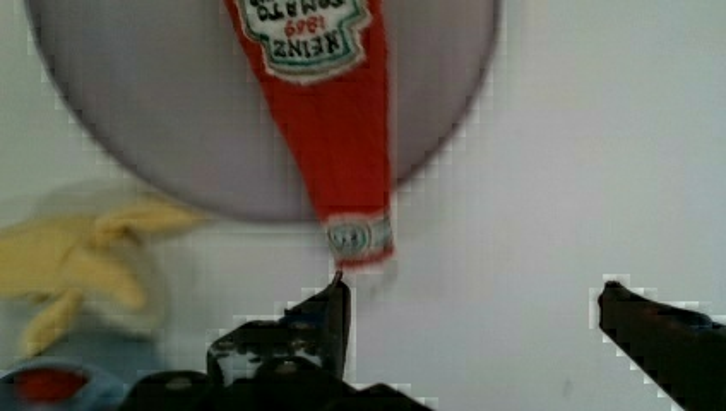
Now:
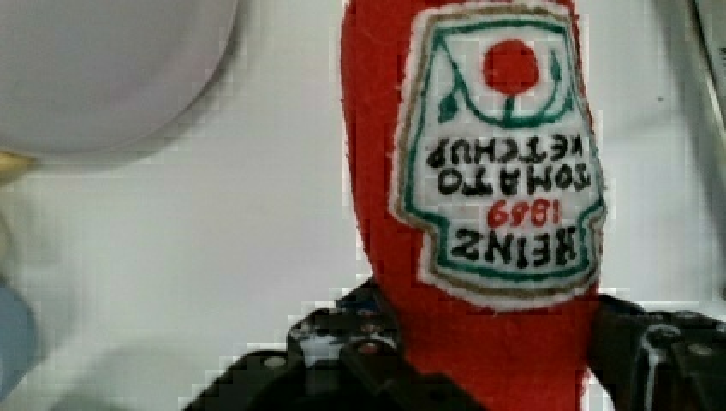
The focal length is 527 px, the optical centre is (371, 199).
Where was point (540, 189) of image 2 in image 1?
moved
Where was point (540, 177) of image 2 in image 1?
moved
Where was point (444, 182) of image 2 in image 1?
moved
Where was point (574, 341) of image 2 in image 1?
moved
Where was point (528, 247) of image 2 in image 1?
moved
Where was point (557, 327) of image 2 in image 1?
moved
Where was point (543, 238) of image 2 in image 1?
moved
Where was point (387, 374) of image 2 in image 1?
on the gripper
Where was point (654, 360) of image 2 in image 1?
on the gripper
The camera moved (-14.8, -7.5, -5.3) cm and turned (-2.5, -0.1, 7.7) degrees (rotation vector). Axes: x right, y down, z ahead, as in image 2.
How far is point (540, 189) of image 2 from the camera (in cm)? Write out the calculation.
Match in image 1: it moved, so can't triangulate
Depth ~ 12.4 cm
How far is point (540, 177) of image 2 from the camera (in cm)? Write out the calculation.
Match in image 1: it moved, so can't triangulate
Depth ~ 12.4 cm
